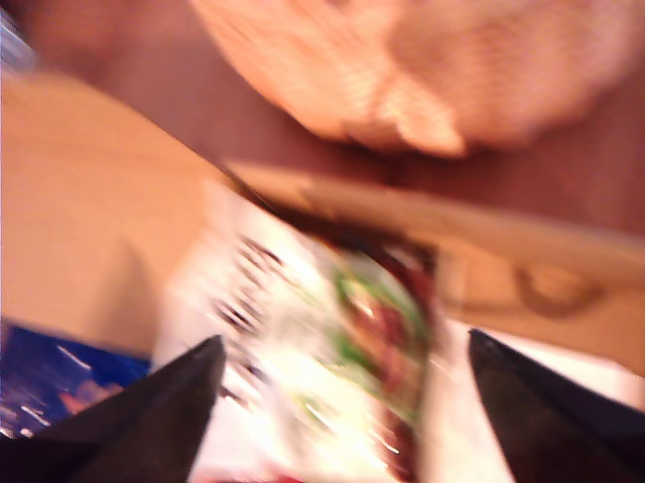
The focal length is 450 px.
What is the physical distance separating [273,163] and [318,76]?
0.10 metres

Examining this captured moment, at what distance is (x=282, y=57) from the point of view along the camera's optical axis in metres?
0.19

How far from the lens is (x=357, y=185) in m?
0.27

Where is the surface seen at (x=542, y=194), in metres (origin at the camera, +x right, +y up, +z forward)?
(0.112, 0.027, 0.240)

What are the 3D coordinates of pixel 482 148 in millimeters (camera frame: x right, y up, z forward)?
(84, 54, 251)

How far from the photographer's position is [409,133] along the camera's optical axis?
20.9 centimetres

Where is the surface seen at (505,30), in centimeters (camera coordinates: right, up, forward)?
(5.9, 7.3, 15.3)

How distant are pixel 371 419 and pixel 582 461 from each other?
0.421ft

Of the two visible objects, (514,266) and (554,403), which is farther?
(514,266)

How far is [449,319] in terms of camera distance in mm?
227

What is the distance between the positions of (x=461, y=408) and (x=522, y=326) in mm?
50

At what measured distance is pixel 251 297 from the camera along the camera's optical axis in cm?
19.9

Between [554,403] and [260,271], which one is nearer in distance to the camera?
[554,403]

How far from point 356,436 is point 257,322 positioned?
66mm

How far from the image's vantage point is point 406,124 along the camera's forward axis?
0.20 meters

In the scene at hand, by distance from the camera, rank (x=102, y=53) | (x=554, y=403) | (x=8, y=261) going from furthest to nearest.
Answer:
(x=102, y=53), (x=8, y=261), (x=554, y=403)

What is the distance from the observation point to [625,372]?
0.21 meters

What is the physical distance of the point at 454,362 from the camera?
8.77 inches

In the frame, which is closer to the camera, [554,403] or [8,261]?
[554,403]

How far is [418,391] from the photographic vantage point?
20.9 cm

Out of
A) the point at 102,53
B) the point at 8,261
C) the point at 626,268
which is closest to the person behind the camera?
the point at 626,268

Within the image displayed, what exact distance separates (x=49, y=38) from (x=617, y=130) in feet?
1.40

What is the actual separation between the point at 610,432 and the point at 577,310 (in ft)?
0.52
